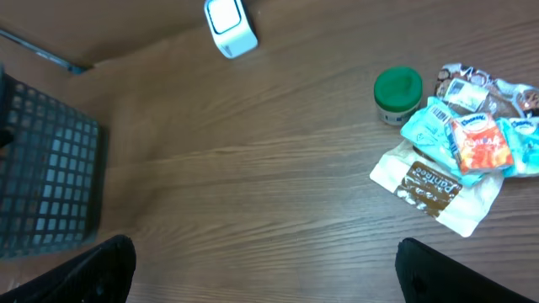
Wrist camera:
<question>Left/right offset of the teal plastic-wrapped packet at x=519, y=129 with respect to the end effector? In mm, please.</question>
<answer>Right: 312 mm.</answer>
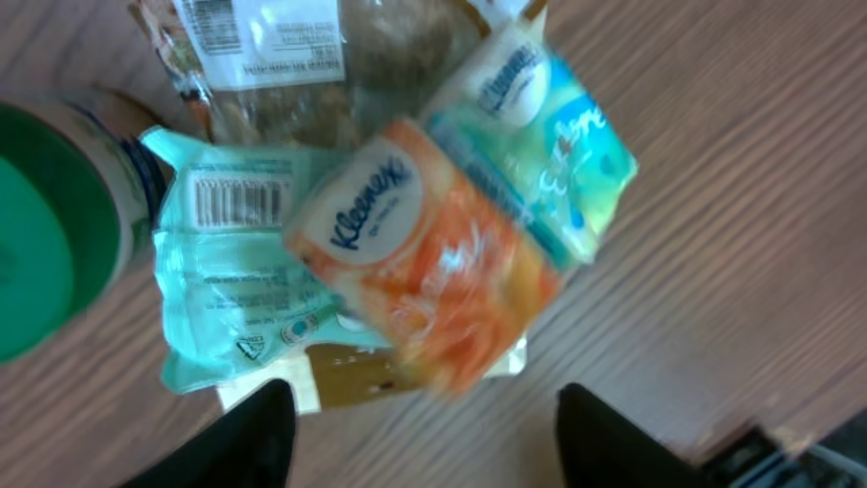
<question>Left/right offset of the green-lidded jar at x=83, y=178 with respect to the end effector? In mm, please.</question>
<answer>Left: 88 mm.</answer>
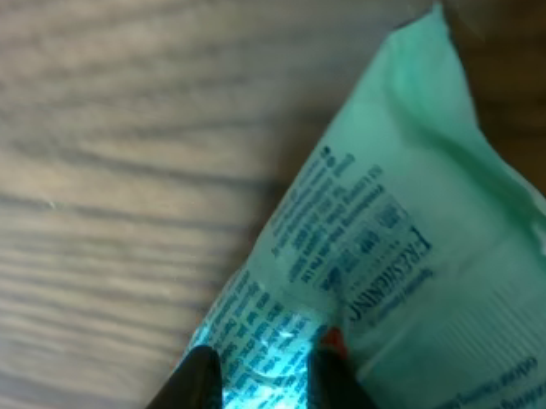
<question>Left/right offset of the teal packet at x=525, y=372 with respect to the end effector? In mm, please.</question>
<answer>Right: 38 mm.</answer>
